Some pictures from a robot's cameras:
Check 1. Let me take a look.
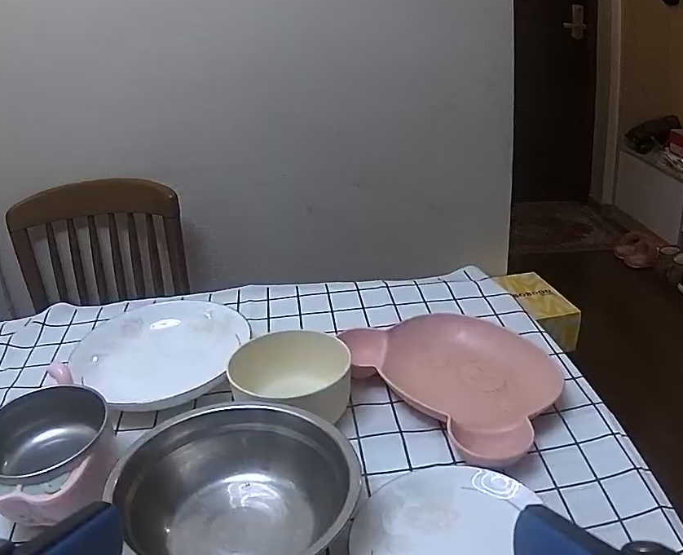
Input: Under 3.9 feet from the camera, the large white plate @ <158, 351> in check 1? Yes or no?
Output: Yes.
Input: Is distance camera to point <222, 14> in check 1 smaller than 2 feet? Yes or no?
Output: No.
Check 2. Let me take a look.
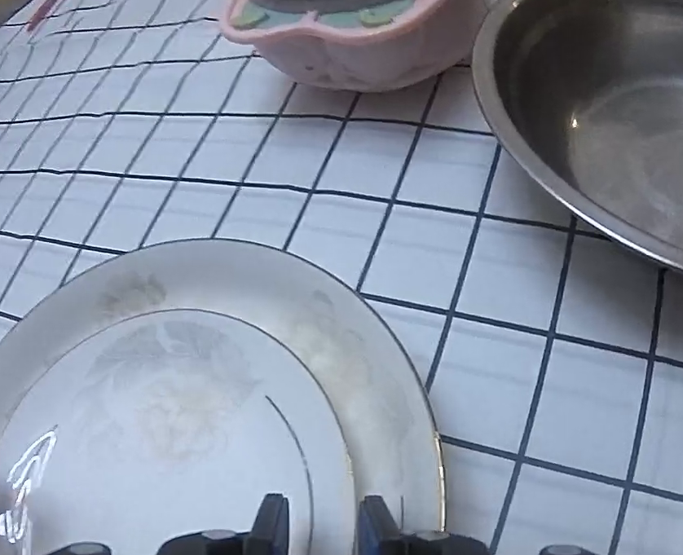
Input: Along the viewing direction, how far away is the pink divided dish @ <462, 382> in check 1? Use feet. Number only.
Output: 2
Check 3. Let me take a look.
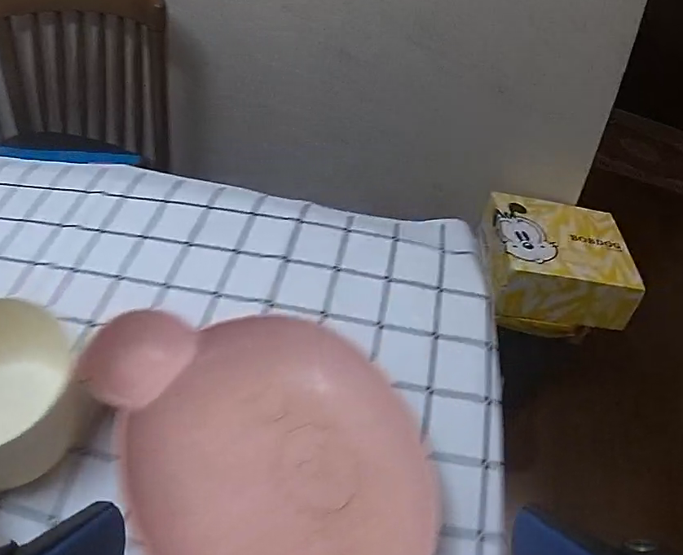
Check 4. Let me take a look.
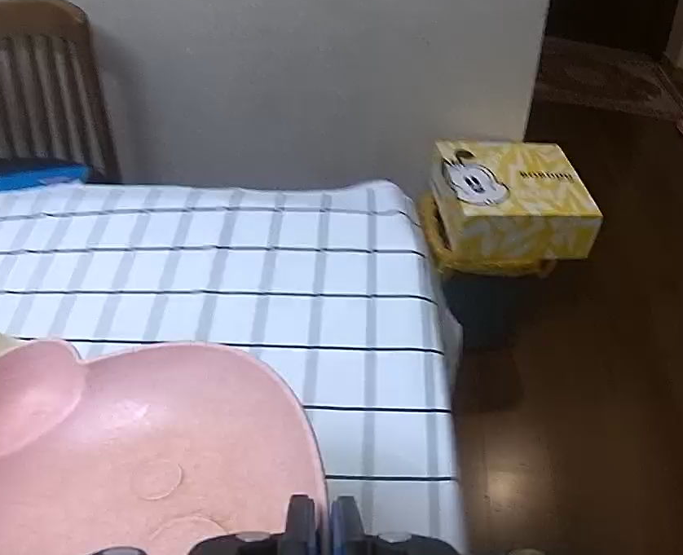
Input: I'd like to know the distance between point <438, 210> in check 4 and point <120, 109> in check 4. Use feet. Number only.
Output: 2
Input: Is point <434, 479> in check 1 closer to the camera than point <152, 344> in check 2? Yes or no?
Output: No.
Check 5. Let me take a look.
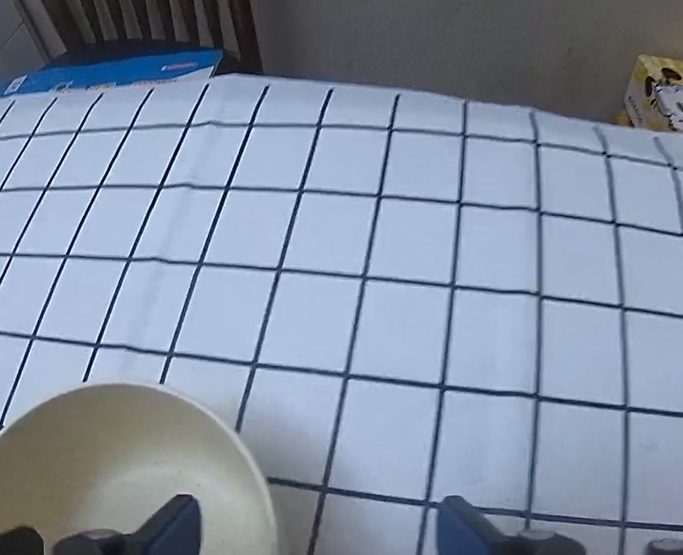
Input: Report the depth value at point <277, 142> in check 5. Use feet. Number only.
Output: 1
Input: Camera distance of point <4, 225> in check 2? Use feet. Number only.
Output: 1
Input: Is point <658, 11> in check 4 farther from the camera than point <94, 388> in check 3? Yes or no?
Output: Yes.
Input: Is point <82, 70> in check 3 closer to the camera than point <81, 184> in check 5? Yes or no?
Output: No.
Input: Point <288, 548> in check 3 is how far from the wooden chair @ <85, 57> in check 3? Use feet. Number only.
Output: 4
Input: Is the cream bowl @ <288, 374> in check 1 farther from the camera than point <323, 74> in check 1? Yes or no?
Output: No.
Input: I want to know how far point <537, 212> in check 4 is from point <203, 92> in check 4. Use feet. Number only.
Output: 2
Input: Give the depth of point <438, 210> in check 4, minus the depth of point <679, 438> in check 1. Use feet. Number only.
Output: -1
